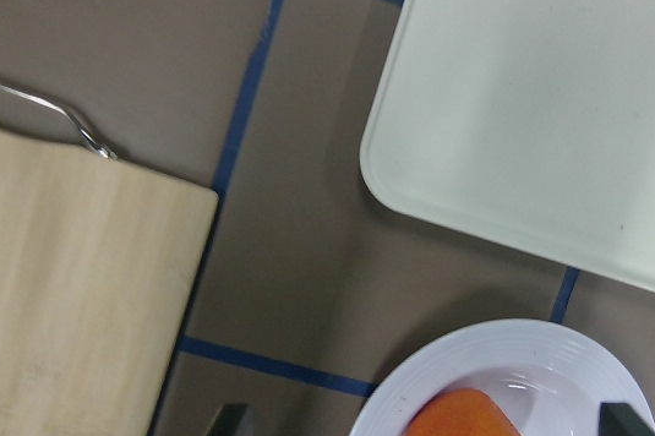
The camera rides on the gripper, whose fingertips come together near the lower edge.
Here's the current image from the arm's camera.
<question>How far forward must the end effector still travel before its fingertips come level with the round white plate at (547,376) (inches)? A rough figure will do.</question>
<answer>8 inches.</answer>
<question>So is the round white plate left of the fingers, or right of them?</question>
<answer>Right.</answer>
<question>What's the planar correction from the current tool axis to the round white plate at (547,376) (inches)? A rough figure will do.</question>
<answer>Right by 4 inches, down by 3 inches.</answer>
